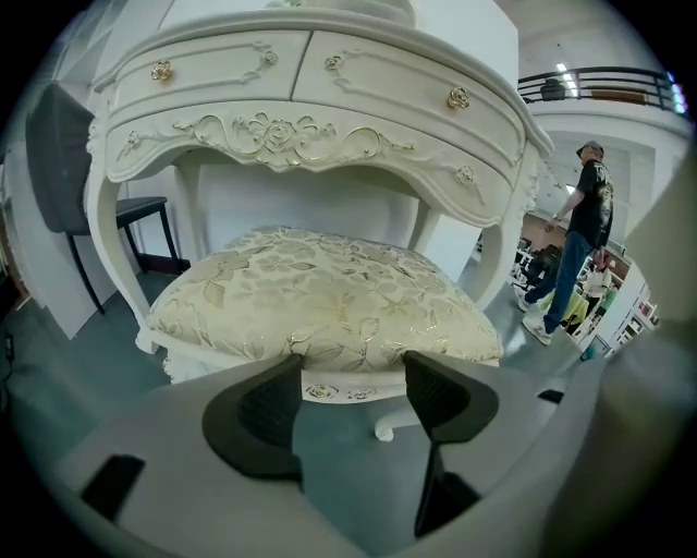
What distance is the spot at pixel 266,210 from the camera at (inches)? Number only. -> 23.1
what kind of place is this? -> a large indoor room with a grey-green floor
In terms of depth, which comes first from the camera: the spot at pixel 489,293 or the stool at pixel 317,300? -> stool at pixel 317,300
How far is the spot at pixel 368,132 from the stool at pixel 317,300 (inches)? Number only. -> 8.2
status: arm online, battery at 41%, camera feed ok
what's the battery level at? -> 41%
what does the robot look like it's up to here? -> the gripper seems to be moving up to a cushioned seat in front of an ornate white table.
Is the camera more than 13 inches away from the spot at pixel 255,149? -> no
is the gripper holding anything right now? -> no, it looks open and empty
